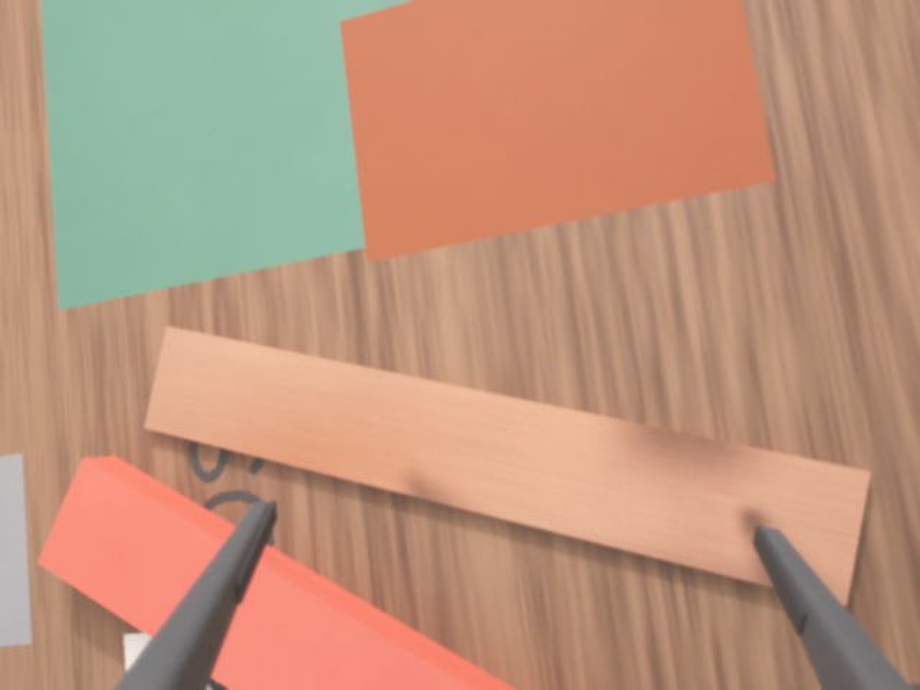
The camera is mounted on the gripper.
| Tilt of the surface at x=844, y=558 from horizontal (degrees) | 0° |
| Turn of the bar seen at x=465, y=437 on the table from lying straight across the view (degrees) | 12° |
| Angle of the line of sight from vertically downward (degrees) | 17° |
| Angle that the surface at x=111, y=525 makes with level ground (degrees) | 0° |
